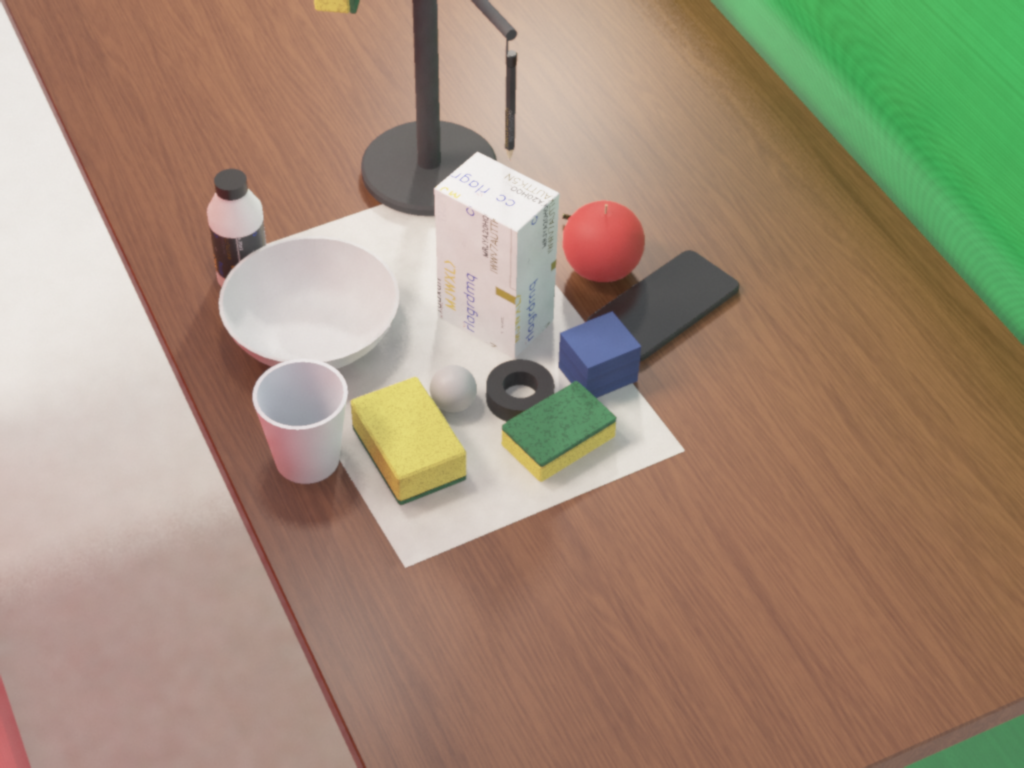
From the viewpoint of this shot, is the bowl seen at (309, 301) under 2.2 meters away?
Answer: Yes
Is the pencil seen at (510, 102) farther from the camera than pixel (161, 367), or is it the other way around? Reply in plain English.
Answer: Measured from the camera, the farther of the pencil seen at (510, 102) and pixel (161, 367) is pixel (161, 367).
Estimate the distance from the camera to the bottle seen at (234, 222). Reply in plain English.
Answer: The camera is separated from the bottle seen at (234, 222) by 1.63 meters.
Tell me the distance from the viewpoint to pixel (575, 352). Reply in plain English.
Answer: The depth of pixel (575, 352) is 1.59 meters.
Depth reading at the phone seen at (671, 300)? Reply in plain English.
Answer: The range from the camera to the phone seen at (671, 300) is 1.69 meters.
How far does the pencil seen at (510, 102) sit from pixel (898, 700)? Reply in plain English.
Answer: The 3D distance between pixel (898, 700) and the pencil seen at (510, 102) comes to 0.61 meters.
